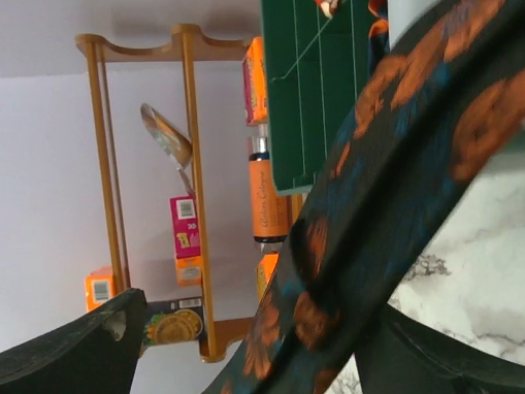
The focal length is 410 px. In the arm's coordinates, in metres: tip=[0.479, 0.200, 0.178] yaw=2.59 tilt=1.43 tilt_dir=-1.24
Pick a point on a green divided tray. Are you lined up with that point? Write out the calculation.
Green divided tray: at (324, 45)
Going straight down, the gripper lands: right of the image
Gap right in the image: about -0.167 m
Gap up in the image: about 0.134 m
Image right, in the arm's axes = (cos(yaw), sin(yaw)) = (cos(2.59), sin(2.59)) = (-0.852, 0.524)
Image up, in the arm's axes = (-sin(yaw), cos(yaw)) = (-0.524, -0.852)
Move = gap right * image right + gap up * image up = -0.167 * (-0.852, 0.524) + 0.134 * (-0.524, -0.852) = (0.072, -0.202) m
Target = tip + move = (0.479, 0.200) + (0.072, -0.202) = (0.551, -0.002) m
Length of the move = sqrt(0.072^2 + (-0.202)^2) = 0.214 m
Lined up (within 0.02 m)? 0.214 >= 0.02, so no
